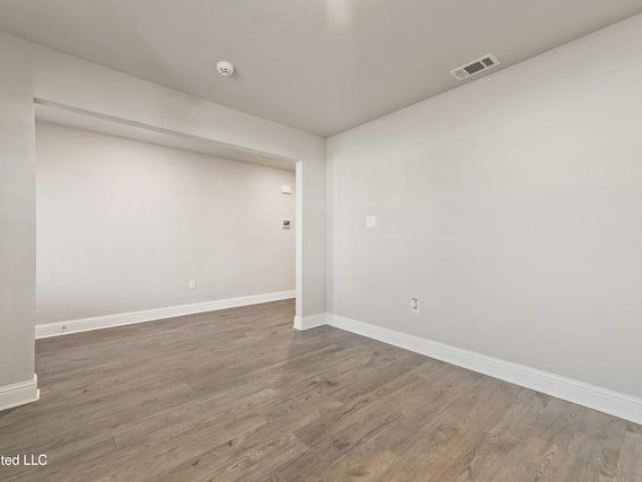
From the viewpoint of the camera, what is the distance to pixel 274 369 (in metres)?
2.62

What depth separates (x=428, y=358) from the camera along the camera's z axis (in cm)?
295

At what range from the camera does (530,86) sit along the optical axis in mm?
2391

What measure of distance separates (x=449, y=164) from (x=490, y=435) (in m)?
2.20

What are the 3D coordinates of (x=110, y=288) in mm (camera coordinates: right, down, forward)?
(-2863, 640, 3844)

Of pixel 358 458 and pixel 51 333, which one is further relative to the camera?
pixel 51 333

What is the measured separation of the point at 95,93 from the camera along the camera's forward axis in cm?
229

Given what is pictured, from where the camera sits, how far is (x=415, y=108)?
3.15 m

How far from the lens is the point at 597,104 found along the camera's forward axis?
83.4 inches

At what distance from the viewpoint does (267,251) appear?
18.3 feet

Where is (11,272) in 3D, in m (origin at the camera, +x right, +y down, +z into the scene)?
(-2.16, 0.22, 1.96)

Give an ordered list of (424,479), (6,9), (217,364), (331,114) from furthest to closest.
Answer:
(331,114) → (217,364) → (6,9) → (424,479)

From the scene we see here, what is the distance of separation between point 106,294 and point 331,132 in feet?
12.2

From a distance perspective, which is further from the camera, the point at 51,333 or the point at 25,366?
the point at 51,333

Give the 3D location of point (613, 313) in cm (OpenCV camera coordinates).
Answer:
(196, 49, 206)

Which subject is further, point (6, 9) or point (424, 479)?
point (6, 9)

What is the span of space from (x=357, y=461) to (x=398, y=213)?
236 cm

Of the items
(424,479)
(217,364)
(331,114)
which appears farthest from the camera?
(331,114)

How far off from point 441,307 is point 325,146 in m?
2.59

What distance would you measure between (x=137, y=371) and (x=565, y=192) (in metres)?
3.77

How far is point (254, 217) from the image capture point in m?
5.38

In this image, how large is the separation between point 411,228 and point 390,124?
48.2 inches

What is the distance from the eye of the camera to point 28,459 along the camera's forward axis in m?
1.48
